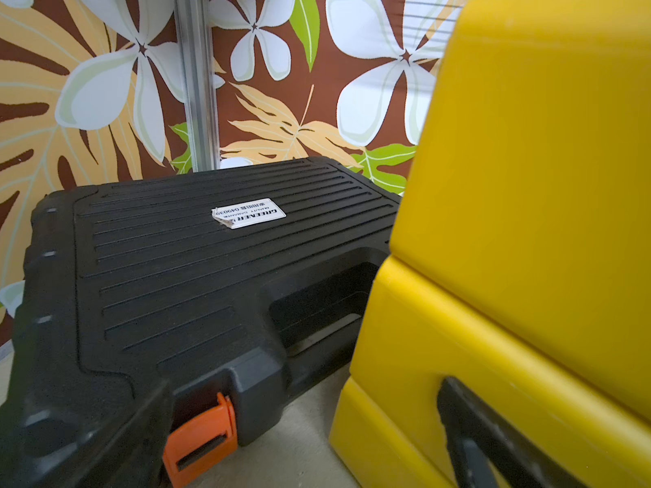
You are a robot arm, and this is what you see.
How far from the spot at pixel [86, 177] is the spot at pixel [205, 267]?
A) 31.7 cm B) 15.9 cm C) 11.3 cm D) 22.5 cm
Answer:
D
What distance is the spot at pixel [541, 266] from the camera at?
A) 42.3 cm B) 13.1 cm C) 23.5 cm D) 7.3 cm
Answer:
D
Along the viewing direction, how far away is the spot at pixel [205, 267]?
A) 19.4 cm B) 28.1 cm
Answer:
A
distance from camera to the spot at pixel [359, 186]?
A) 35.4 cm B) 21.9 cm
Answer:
A
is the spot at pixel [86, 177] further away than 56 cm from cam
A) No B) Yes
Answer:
A
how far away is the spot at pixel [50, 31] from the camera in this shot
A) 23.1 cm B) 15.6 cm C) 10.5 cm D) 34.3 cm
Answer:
A
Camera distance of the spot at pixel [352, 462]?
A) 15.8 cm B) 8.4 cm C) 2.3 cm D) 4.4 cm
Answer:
A
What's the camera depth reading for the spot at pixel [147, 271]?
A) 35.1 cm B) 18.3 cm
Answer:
B
